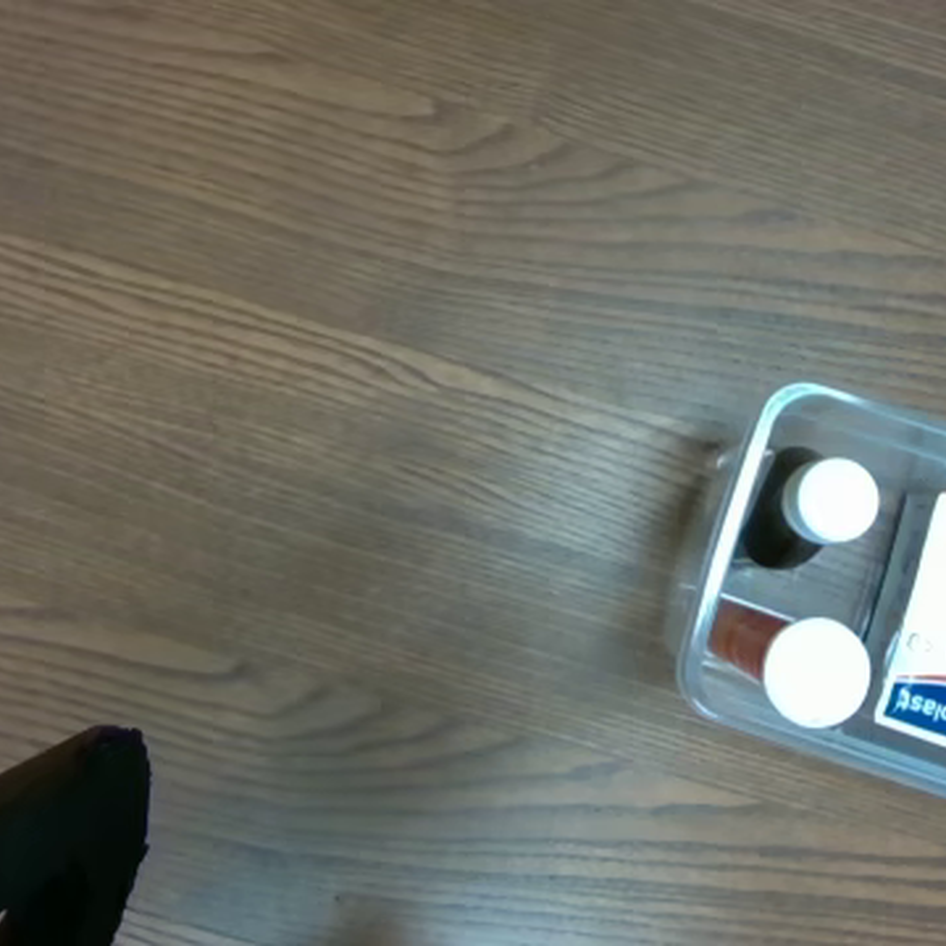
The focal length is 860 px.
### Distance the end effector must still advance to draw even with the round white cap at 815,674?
14.5 cm

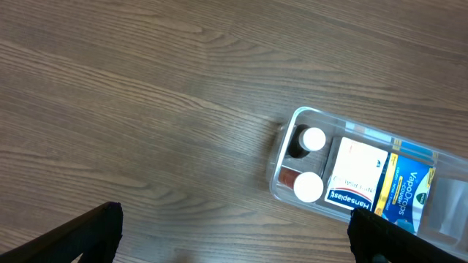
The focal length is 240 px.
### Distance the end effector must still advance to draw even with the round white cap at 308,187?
14.5 cm

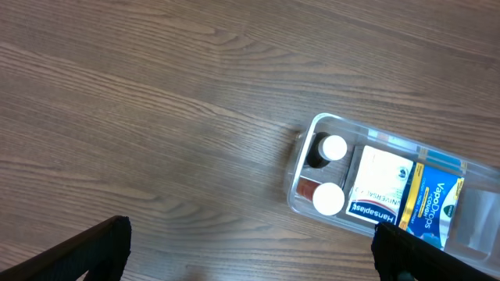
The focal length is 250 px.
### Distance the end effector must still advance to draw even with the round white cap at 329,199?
14.5 cm

